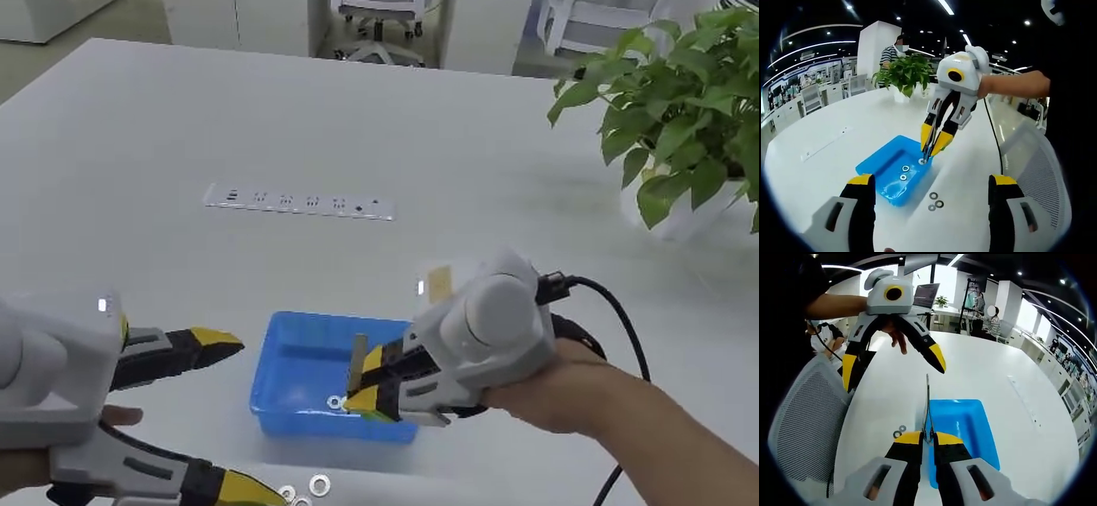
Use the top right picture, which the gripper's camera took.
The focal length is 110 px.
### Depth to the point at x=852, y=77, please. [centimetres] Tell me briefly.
The camera is separated from the point at x=852, y=77 by 185.0 centimetres.

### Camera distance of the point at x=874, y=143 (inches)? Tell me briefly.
The point at x=874, y=143 has a depth from the camera of 13.5 inches.

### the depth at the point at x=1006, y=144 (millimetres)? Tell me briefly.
From the viewpoint of this photo, the point at x=1006, y=144 is 369 millimetres away.

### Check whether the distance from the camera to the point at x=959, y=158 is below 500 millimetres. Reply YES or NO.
YES

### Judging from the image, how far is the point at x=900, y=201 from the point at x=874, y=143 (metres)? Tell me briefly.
The point at x=874, y=143 lies at a distance from the point at x=900, y=201 of about 0.236 metres.

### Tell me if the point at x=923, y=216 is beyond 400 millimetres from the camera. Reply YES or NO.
NO

